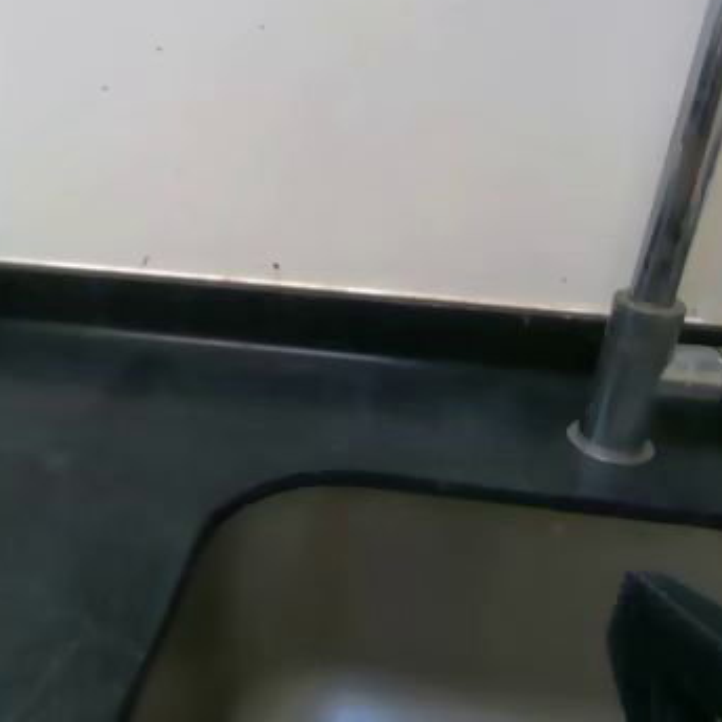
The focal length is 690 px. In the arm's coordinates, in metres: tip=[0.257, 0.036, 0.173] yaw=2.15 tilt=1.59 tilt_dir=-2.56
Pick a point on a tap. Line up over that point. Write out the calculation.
Tap: at (649, 324)
Where the gripper would land: below the picture
Offset right in the picture ≈ 0.194 m
Offset up in the picture ≈ 0.267 m
Picture right, in the arm's axes = (cos(yaw), sin(yaw)) = (cos(2.15), sin(2.15)) = (-0.547, 0.837)
Picture up, in the arm's axes = (-sin(yaw), cos(yaw)) = (-0.837, -0.547)
Move = offset right * picture right + offset up * picture up = 0.194 * (-0.547, 0.837) + 0.267 * (-0.837, -0.547) = (-0.330, 0.016) m
New position = tip + move = (0.257, 0.036) + (-0.330, 0.016) = (-0.073, 0.052) m
Length of the move = sqrt((-0.330)^2 + 0.016^2) = 0.330 m
Lined up before the move (within 0.02 m)? 0.330 >= 0.02, so no
